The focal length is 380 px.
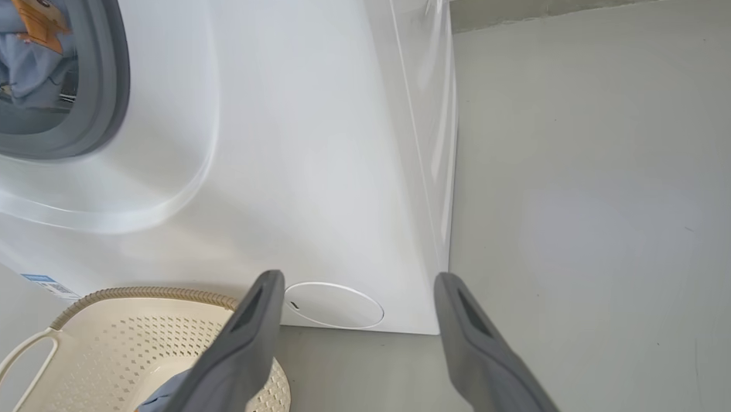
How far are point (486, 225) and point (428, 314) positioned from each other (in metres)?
0.179

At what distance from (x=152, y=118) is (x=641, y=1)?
88.3 cm

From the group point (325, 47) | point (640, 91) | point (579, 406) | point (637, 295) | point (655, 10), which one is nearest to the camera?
point (325, 47)

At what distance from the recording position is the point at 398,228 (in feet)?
0.923

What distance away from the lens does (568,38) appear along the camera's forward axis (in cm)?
72.4

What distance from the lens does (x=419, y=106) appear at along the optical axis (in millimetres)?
275

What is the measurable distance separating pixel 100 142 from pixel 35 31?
8.3 centimetres

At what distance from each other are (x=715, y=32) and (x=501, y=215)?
1.630ft

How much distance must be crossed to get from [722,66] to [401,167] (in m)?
0.636

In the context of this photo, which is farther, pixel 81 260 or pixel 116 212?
pixel 81 260

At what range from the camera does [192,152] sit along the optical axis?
26.7 cm

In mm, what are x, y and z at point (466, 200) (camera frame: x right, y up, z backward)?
(145, 8, -547)

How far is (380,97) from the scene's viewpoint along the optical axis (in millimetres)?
200

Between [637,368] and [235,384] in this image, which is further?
[637,368]

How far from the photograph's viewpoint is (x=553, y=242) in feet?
1.536

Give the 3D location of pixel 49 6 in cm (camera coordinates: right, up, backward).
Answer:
(-21.1, 13.4, -24.1)

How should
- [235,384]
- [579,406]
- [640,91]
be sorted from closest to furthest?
[235,384]
[579,406]
[640,91]

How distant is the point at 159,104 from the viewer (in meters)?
0.249

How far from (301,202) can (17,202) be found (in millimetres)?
335

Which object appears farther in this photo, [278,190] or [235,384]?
[278,190]

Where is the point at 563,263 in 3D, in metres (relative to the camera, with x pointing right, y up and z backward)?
(0.230, -0.067, -0.447)

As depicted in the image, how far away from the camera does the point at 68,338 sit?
0.420 m

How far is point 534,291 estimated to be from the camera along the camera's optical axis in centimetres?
43.6
